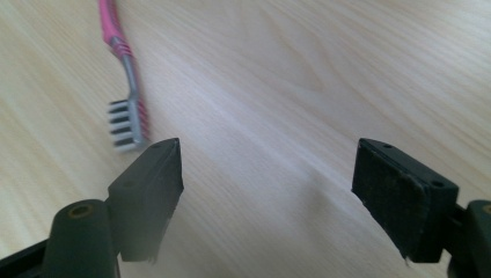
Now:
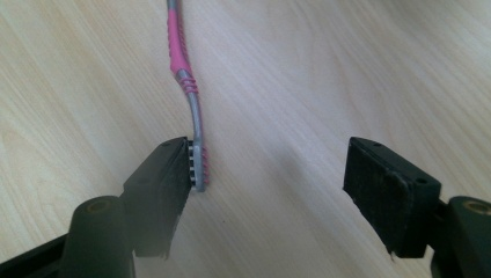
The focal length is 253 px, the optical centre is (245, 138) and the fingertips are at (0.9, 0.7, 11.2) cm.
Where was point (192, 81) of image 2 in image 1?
[125, 46]
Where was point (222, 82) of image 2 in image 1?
[157, 46]
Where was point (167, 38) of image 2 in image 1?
[98, 14]
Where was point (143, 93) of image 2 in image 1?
[80, 70]
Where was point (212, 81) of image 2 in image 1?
[146, 47]
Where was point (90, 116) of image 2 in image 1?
[25, 99]
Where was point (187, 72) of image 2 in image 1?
[119, 38]
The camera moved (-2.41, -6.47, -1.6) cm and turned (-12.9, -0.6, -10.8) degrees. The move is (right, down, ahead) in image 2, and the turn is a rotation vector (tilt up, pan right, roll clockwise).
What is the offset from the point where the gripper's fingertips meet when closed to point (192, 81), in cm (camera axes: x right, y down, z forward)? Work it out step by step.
Same point in image 1: (125, 46)
Lens distortion: small
Without the rotation = (125, 46) rotated by (12.9, 0.6, 10.8) degrees = (140, -49)
Shift in y = -49 - 81 = -130 px
Pixels from centre = -49 - 138 = -187 px
Depth = (focal length × move down - pixels from centre × move ahead) / shift = (253 × (-6.47) - (-187) × (-1.6)) / (-130) = (-1636.91 - 299.2) / (-130) = -1936.11 / (-130) = 14.9 cm
Right of the camera = (x - centre x) × depth / focal length = (192 - 245) × 14.9 / 253 = -3.1 cm
Down from the camera = (y - centre y) × depth / focal length = (81 - 138) × 14.9 / 253 = -3.4 cm
Offset = (right, down, depth) - fingertips = (-3.1, -3.4, 14.9) - (0.9, 0.7, 11.2) = (-4.0, -4.1, 3.7) cm
Between the fingers? no
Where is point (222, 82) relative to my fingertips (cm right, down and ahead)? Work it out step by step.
Same point in image 1: (157, 46)
Lens distortion: small
Without the rotation = (157, 46) rotated by (12.9, 0.6, 10.8) degrees = (176, -42)
Shift in y = -42 - 82 = -124 px
Pixels from centre = -42 - 138 = -180 px
Depth = (focal length × move down - pixels from centre × move ahead) / shift = (253 × (-6.47) - (-180) × (-1.6)) / (-124) = (-1636.91 - 288) / (-124) = -1924.91 / (-124) = 15.5 cm
Right of the camera = (x - centre x) × depth / focal length = (222 - 245) × 15.5 / 253 = -1.4 cm
Down from the camera = (y - centre y) × depth / focal length = (82 - 138) × 15.5 / 253 = -3.4 cm
Offset = (right, down, depth) - fingertips = (-1.4, -3.4, 15.5) - (0.9, 0.7, 11.2) = (-2.3, -4.1, 4.3) cm
Between the fingers? no
